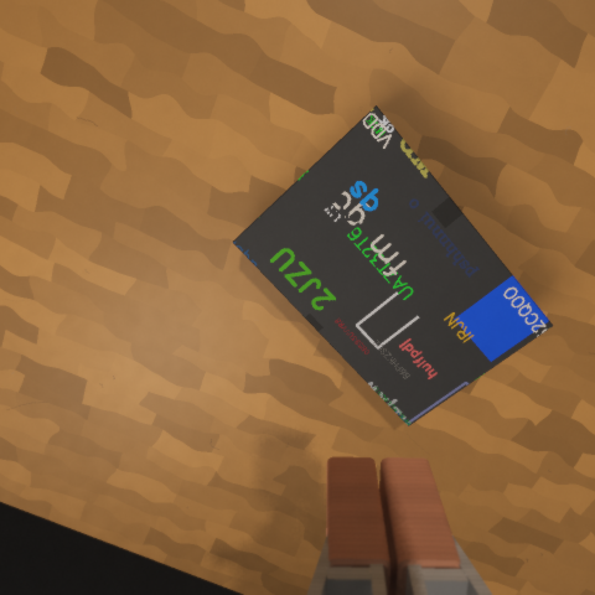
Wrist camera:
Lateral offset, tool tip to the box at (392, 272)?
Right: 30 mm.
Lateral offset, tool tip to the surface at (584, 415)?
Right: 188 mm.
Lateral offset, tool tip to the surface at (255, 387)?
Left: 66 mm.
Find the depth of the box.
273 mm.
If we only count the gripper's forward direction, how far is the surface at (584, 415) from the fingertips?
227 mm.
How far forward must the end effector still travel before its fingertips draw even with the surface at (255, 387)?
238 mm.
